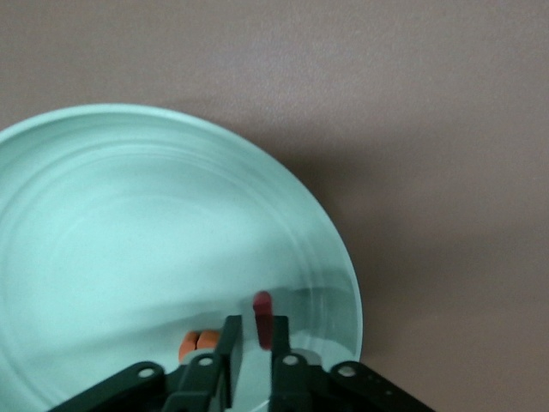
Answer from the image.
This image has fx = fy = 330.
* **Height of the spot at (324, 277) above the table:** 1.5 cm
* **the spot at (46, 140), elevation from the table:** 1.8 cm
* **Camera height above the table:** 15.3 cm
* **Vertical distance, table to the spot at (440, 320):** 0.0 cm
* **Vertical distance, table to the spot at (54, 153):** 1.6 cm
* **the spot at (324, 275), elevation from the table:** 1.6 cm
